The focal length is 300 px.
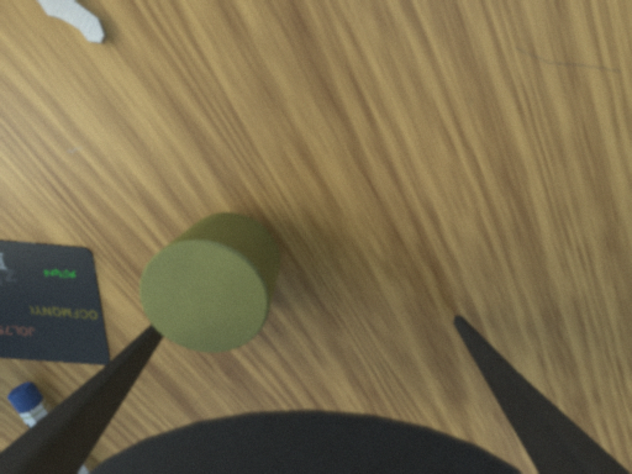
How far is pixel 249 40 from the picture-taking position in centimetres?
8.8

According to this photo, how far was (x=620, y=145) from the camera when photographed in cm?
9.8

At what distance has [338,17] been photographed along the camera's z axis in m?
0.086

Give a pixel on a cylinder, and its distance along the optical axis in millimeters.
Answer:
(212, 283), 81 millimeters

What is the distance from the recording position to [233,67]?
3.54 inches

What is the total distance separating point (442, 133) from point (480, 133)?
0.49 inches

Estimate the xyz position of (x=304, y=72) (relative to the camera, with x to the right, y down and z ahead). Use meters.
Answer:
(-0.004, -0.050, 0.091)

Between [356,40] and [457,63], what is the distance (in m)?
0.032

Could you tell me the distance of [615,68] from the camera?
0.091 m

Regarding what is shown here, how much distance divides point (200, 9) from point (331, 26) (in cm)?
3.8

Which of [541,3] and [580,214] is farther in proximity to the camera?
[580,214]

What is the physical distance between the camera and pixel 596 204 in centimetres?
10.5

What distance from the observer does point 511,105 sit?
0.094m

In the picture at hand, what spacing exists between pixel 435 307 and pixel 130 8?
142 millimetres

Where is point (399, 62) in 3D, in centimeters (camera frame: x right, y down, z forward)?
(2.5, -5.3, 9.0)

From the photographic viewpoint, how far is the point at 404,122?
96 millimetres
